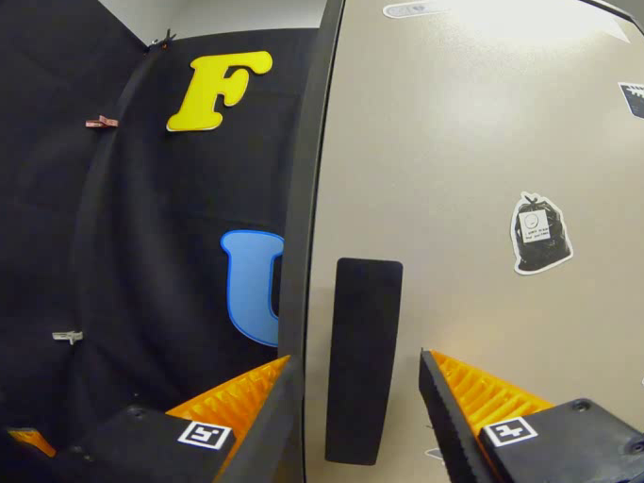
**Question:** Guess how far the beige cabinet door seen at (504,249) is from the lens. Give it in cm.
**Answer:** 13.8

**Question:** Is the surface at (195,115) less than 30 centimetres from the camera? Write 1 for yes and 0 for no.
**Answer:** 0

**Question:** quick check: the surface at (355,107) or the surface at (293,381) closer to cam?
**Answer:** surface at (293,381)

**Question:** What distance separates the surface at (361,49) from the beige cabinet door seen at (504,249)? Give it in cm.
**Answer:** 17.3

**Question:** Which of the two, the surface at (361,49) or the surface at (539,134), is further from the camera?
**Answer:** surface at (361,49)

